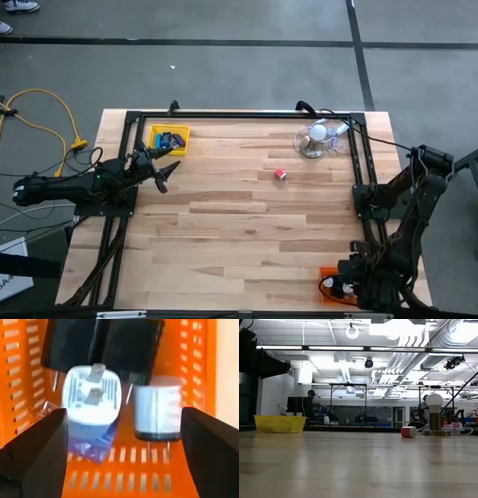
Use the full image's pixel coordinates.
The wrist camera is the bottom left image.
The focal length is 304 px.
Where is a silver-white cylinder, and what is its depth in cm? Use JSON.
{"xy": [158, 409], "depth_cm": 17.5}
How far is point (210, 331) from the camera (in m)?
0.138
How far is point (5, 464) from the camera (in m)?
0.065
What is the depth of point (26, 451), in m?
0.071
